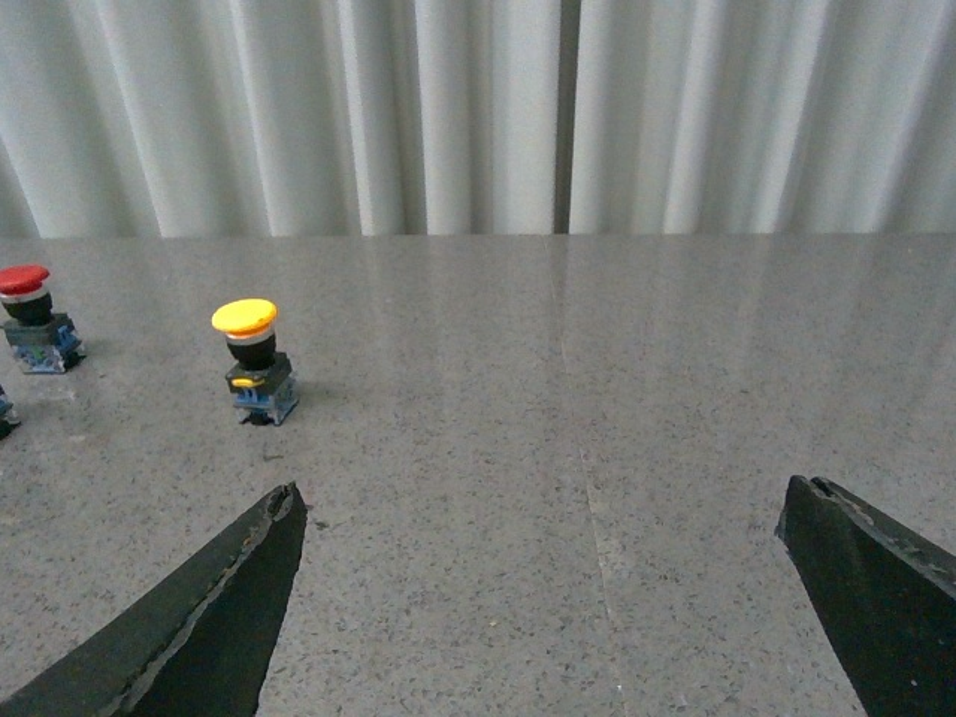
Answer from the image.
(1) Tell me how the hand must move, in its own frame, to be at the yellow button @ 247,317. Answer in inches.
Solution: left: 5.8 in, then down: 3.3 in, then forward: 9.7 in
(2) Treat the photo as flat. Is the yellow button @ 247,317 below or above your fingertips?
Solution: above
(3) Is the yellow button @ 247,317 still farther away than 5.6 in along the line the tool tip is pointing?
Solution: yes
